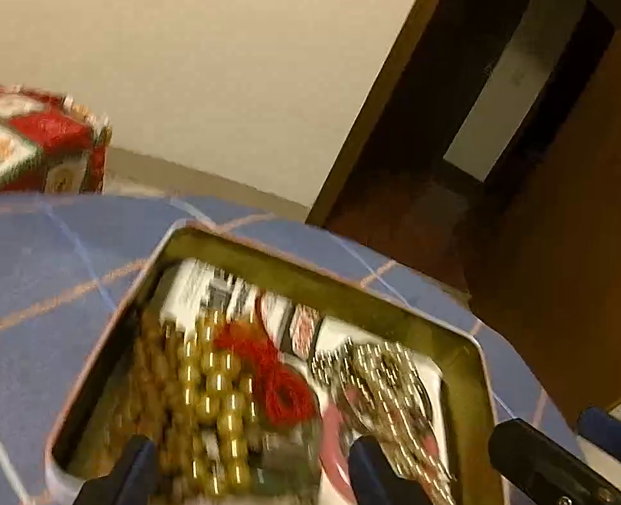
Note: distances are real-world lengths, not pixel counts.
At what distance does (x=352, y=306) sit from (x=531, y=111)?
3.174 metres

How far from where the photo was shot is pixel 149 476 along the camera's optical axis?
0.288 ft

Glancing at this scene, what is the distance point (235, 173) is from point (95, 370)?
1.279 m

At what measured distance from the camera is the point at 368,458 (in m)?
0.097

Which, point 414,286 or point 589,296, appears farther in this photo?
point 589,296

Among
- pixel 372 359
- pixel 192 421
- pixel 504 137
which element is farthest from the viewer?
pixel 504 137

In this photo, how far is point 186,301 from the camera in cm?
21.1

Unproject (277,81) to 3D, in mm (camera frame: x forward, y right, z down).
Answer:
(1157, -85, -539)

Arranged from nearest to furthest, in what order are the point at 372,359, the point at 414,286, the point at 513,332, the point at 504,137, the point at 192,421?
1. the point at 192,421
2. the point at 372,359
3. the point at 414,286
4. the point at 513,332
5. the point at 504,137

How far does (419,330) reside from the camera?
0.234 m

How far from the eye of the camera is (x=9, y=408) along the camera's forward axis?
0.127 m

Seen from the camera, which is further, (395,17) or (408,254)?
(408,254)

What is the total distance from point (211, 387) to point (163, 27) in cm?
122.4

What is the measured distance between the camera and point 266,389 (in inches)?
5.81

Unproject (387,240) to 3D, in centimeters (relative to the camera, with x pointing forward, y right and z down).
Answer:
(171.5, 33.6, -5.9)

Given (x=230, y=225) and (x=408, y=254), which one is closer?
(x=230, y=225)

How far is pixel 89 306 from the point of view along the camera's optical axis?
0.185 m

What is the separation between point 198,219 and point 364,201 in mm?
1704

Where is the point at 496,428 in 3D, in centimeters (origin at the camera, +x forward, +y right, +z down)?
(11.1, 6.4, 5.3)

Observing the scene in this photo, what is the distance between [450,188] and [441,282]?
150.5 centimetres

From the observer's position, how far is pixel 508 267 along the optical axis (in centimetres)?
148.8

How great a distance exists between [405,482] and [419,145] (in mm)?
3062

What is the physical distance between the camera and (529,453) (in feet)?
0.313
